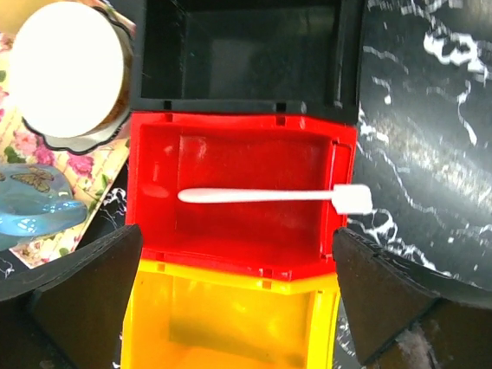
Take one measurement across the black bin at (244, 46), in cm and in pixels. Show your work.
Physical size ≈ 18.0 cm
Edges: (136, 39), (361, 53)
Apparent size = √((361 − 136)² + (53 − 39)²) = 225 px
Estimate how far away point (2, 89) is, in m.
0.399
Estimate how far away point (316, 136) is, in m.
0.263
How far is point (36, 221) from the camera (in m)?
0.285
